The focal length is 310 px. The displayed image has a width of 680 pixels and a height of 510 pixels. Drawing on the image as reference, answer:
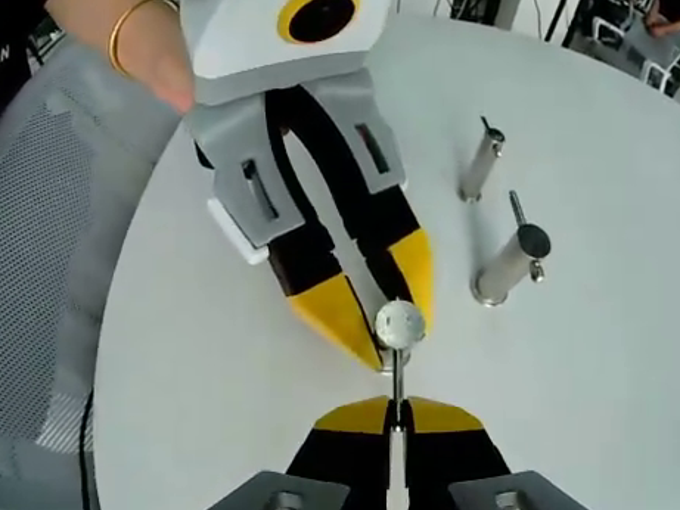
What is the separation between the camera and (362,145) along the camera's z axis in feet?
0.420

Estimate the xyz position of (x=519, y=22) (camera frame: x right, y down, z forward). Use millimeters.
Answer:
(1056, -1483, 1300)

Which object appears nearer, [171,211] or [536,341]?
[536,341]

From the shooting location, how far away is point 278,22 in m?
0.072

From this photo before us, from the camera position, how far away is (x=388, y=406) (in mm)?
101

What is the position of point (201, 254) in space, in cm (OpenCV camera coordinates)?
(-9.9, -0.1, 20.6)

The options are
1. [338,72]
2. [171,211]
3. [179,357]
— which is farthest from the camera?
[171,211]

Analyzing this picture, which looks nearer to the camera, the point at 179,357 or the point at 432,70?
the point at 179,357

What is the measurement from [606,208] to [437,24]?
0.375 metres

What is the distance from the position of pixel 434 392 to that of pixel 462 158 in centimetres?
18.0

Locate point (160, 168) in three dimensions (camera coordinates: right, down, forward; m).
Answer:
(-0.172, -0.080, 0.252)

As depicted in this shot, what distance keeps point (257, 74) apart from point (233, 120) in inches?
0.84

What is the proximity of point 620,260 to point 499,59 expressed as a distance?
0.304 metres

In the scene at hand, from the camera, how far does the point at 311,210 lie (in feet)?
0.389

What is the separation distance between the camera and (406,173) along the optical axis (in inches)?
8.92

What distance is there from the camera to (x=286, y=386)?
0.164 metres

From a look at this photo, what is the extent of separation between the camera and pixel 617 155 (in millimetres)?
235

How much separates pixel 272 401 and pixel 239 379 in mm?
24

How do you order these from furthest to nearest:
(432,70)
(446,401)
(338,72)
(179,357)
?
(432,70), (179,357), (446,401), (338,72)

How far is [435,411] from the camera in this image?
0.090 metres

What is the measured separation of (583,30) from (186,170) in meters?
2.780

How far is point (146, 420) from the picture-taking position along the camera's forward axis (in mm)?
155
